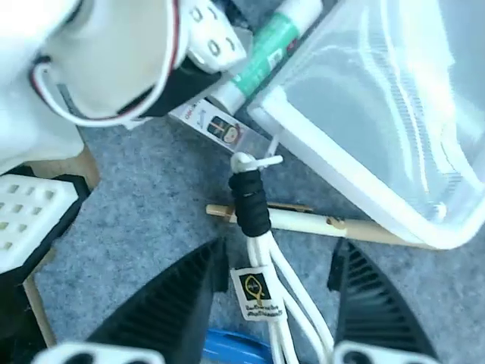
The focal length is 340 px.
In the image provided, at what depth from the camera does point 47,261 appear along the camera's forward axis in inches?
7.14

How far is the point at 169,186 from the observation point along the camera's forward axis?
18.9 cm

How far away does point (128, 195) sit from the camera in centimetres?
18.7

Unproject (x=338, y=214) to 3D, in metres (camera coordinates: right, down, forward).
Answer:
(0.049, 0.019, 0.196)

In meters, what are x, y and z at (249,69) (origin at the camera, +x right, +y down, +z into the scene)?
(-0.001, -0.062, 0.188)

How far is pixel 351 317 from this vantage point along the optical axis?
0.285 feet

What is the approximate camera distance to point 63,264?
182mm

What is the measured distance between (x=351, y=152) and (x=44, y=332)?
0.19m

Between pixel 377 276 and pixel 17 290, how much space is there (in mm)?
174

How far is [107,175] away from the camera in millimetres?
186

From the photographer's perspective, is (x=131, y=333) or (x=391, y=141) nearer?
(x=131, y=333)

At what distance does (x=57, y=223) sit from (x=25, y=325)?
57 millimetres

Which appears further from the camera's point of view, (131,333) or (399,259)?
(399,259)

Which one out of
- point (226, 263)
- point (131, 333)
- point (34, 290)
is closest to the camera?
point (131, 333)

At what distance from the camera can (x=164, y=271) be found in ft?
0.34

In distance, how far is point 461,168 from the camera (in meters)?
0.20

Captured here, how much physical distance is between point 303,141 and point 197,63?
7.3 cm

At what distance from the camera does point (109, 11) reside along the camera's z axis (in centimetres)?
8.9

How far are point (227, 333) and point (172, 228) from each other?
65 millimetres

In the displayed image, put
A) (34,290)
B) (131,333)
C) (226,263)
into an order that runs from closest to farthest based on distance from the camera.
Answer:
(131,333)
(226,263)
(34,290)

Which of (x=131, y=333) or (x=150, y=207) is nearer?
(x=131, y=333)

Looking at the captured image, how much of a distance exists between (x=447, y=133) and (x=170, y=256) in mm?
175

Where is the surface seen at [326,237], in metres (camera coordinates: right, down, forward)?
(0.042, 0.031, 0.194)
